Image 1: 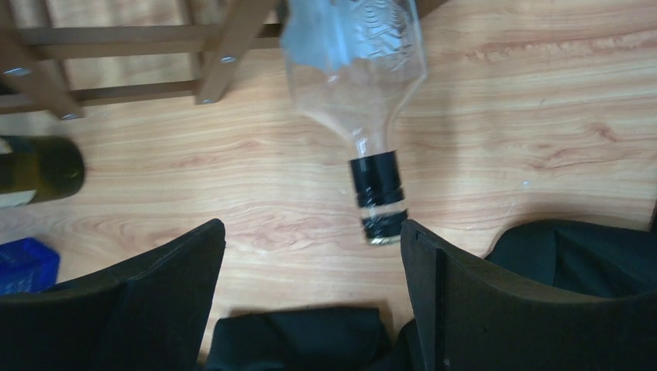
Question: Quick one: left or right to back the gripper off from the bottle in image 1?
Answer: right

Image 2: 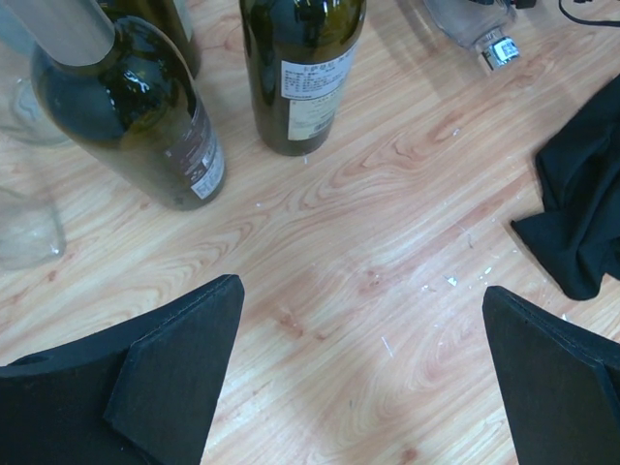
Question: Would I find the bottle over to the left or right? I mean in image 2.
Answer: left

